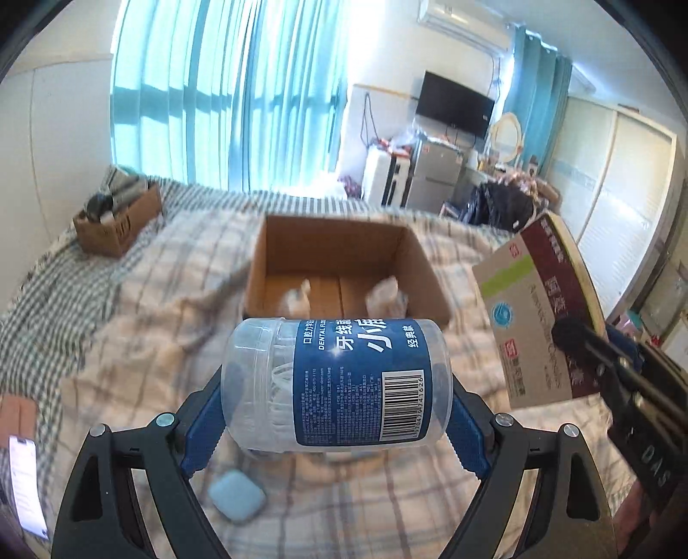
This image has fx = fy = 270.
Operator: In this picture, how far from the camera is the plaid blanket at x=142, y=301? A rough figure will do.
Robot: 323 mm.
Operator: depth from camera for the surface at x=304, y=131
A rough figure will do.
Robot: 1998 mm.
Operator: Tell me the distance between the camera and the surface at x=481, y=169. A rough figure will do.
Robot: 1879 mm.
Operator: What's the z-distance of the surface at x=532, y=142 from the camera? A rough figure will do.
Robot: 1806 mm.
